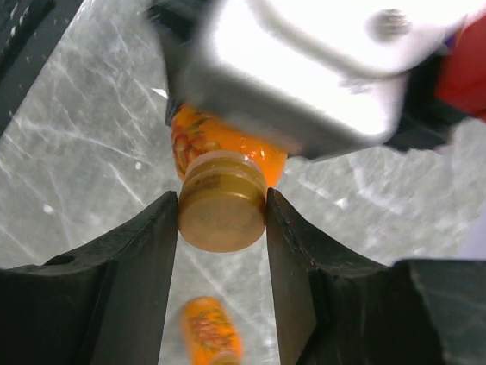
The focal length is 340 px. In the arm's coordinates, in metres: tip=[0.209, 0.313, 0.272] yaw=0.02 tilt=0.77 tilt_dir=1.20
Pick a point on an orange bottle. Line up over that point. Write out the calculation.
Orange bottle: at (210, 335)
Where the gripper would land: (221, 198)
Offset right in the image: about 0.047 m, ignoring height (the point only appears left of the landing spot because of the viewpoint)
Offset up in the image: about -0.224 m
Image right, in the arm's axes = (cos(yaw), sin(yaw)) = (cos(0.02), sin(0.02)) = (1.000, 0.020)
Image up, in the arm's axes = (-sin(yaw), cos(yaw)) = (-0.020, 1.000)
Move = offset right * image right + offset up * image up = 0.047 * (1.000, 0.020) + (-0.224) * (-0.020, 1.000) = (0.051, -0.223) m
Target = tip + move = (0.209, 0.313) + (0.051, -0.223) = (0.260, 0.090) m
Length of the move = sqrt(0.051^2 + (-0.223)^2) = 0.229 m
Lined up before the move (within 0.02 m)? 0.229 >= 0.02, so no
